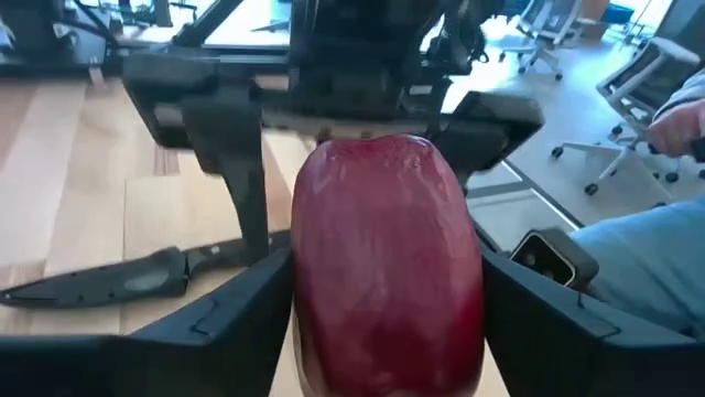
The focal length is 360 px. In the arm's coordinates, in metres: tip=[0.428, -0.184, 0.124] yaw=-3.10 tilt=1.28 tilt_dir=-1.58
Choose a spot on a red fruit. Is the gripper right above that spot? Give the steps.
Red fruit: pixel (384, 265)
Going straight down, the gripper lands at: (387, 264)
Offset right in the picture ≈ -0.006 m
Offset up in the picture ≈ -0.019 m
Picture right, in the arm's axes = (cos(yaw), sin(yaw)) = (cos(-3.10), sin(-3.10)) = (-0.999, -0.042)
Picture up, in the arm's axes = (-sin(yaw), cos(yaw)) = (0.042, -0.999)
Move = offset right × picture right + offset up × picture up = -0.006 × (-0.999, -0.042) + (-0.019) × (0.042, -0.999) = (0.005, 0.019) m
Goal = tip + move = (0.428, -0.184) + (0.005, 0.019) = (0.433, -0.165) m
Length of the move = √(0.005² + 0.019²) = 0.01965 m
Lined up (within 0.02 m)? 0.01965 < 0.02, so yes
